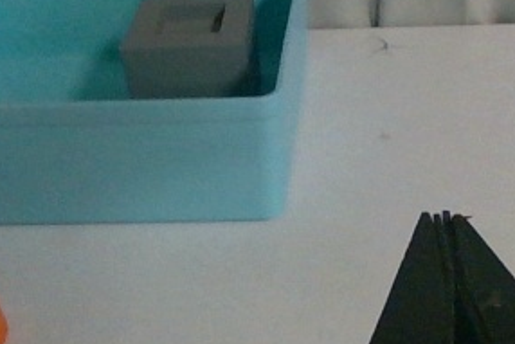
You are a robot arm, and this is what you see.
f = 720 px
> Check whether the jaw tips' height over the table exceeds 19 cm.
Yes.
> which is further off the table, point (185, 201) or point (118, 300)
Point (185, 201).
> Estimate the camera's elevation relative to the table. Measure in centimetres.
Around 33.9 cm.
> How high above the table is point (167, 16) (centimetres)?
Around 7.9 cm.
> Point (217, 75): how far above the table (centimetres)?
Around 5.9 cm.
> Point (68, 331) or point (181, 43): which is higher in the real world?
Point (181, 43).
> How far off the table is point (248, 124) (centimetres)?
Around 8.7 cm.
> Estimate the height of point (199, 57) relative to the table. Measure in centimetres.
Around 7.5 cm.
